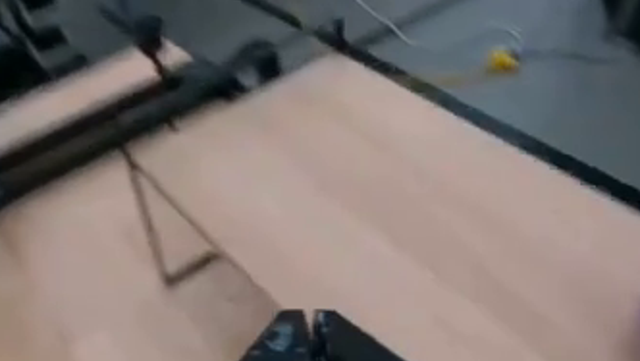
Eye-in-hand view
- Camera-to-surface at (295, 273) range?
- 0.35 m
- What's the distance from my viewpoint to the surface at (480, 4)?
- 2.66 m
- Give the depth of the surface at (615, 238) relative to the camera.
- 0.36 m
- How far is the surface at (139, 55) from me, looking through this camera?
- 0.82 m
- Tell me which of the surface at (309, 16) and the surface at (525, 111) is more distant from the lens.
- The surface at (309, 16)
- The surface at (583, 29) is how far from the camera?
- 2.44 m
